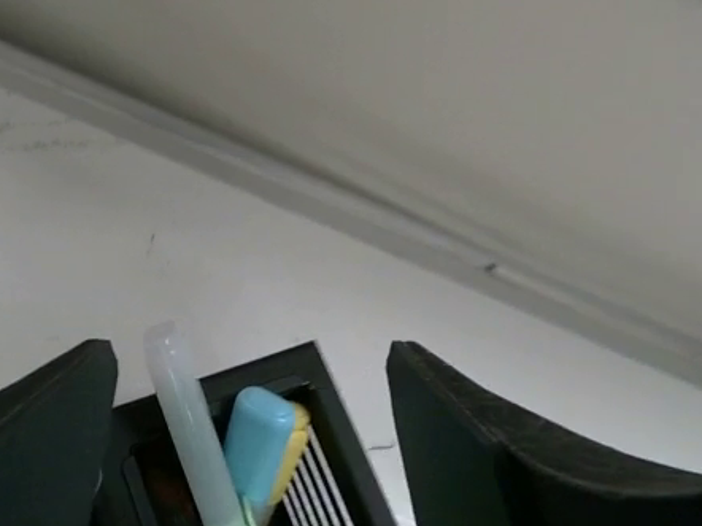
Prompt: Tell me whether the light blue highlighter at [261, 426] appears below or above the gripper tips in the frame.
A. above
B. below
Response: B.

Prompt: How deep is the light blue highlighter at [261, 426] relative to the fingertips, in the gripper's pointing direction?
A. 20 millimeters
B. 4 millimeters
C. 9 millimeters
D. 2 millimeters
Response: A.

